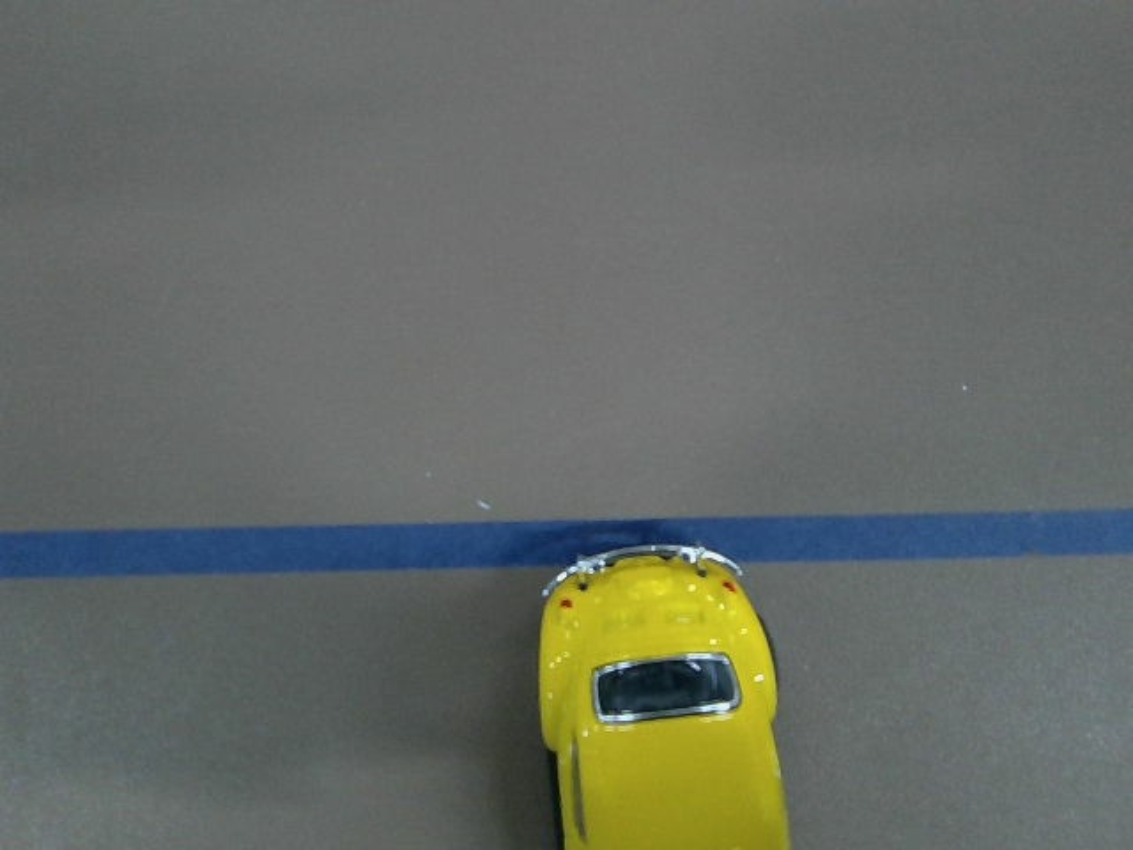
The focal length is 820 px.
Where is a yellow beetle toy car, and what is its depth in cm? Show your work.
Position in the image: (659, 689)
Edges: (540, 711), (776, 692)
Span in the image = √((776 − 540)² + (711 − 692)²) = 237 px
Actual span ≈ 4.1 cm
Distance = focal length × actual span / span in the image = 820 × 4.1 / 237 = 14.2 cm
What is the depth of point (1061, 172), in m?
0.194
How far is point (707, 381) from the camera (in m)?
0.189
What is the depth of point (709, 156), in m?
0.193
